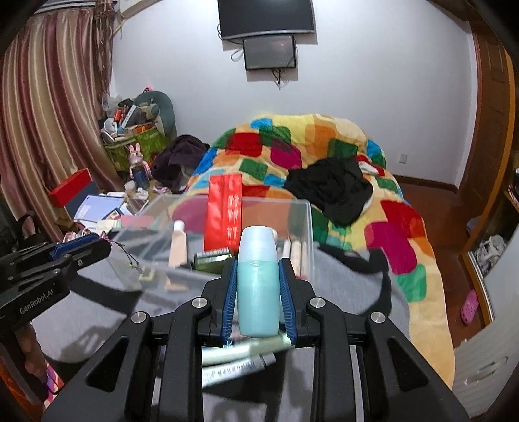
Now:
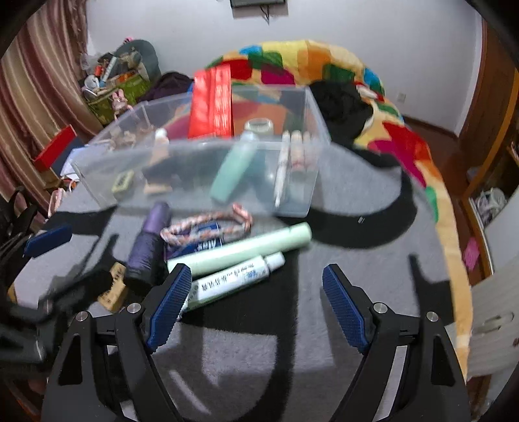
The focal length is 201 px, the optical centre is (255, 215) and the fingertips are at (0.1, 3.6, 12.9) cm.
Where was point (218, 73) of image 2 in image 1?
[230, 181]
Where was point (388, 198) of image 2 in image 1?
[368, 302]
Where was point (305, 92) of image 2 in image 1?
[305, 204]
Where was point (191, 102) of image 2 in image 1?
[207, 204]
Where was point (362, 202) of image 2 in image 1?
[344, 307]
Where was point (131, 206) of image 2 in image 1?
[155, 295]
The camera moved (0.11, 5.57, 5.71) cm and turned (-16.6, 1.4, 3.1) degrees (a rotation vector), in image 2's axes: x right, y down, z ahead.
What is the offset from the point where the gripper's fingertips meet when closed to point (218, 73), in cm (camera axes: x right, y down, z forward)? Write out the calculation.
Same point in image 1: (230, 181)
Lens distortion: too large to triangulate
Depth ≈ 22.1 cm
Right of the camera ≈ -5.1 cm
Down from the camera ≈ -19.3 cm
From the fingertips = (right, down, depth) - fingertips = (-5.1, -19.3, 22.1) - (0.1, 3.6, 12.9) = (-5.2, -22.9, 9.2) cm
Between the fingers? no
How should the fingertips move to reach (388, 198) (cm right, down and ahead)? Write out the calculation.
Same point in image 1: (368, 302)
Lens distortion: too large to triangulate
Depth ≈ 17.5 cm
Right of the camera ≈ 13.8 cm
Down from the camera ≈ -1.8 cm
From the fingertips = (right, down, depth) - fingertips = (13.8, -1.8, 17.5) - (0.1, 3.6, 12.9) = (13.7, -5.4, 4.6) cm
Between the fingers? no
